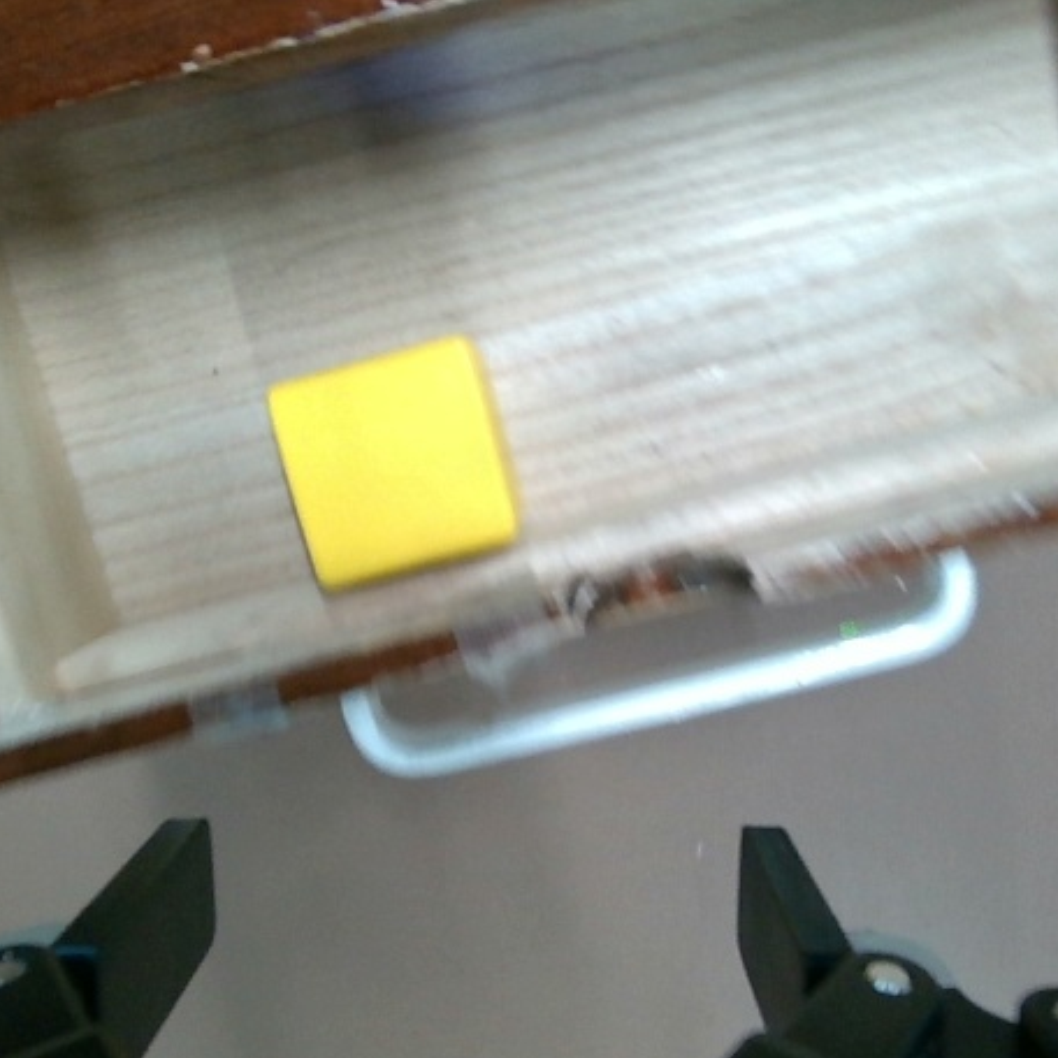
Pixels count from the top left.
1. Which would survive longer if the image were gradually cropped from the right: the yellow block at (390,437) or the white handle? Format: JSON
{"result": "the yellow block"}
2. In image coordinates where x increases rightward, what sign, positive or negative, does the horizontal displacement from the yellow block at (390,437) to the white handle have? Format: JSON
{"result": "positive"}
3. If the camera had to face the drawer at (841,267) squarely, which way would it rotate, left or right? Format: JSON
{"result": "right"}
